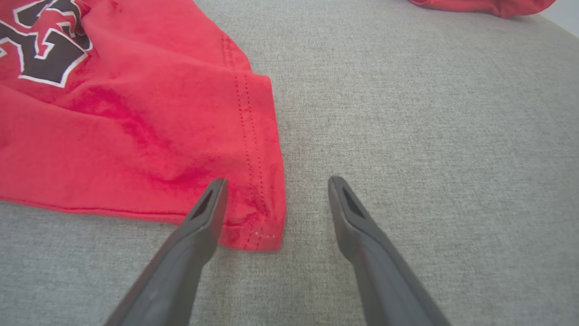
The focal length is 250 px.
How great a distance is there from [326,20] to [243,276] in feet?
0.733

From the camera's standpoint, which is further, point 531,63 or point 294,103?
point 531,63

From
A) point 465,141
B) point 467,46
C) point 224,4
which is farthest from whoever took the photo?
point 224,4

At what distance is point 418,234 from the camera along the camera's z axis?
0.358 feet

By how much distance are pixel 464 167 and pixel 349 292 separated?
0.089 m

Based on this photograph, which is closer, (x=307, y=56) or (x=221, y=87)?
(x=221, y=87)

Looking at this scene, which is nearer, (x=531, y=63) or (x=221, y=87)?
(x=221, y=87)

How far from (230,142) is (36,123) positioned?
0.113 m

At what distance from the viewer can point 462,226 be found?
11.1cm

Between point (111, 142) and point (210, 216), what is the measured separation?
86mm

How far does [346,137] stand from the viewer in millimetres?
142

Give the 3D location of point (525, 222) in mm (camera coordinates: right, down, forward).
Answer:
(110, 27, 110)

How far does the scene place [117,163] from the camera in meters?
0.128

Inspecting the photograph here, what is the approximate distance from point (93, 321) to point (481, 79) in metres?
0.262

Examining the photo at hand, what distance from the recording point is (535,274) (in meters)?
0.099

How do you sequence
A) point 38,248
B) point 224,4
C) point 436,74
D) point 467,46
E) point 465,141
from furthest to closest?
point 224,4, point 467,46, point 436,74, point 465,141, point 38,248

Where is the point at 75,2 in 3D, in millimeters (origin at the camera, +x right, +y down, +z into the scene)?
(-181, -136, 205)

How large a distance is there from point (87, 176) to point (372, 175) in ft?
0.484

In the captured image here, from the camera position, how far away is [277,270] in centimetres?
10.4

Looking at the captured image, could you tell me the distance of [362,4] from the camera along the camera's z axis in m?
0.260

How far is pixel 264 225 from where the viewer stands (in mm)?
112

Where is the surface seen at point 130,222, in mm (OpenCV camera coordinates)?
(-80, 30, 121)

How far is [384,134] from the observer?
0.143 meters
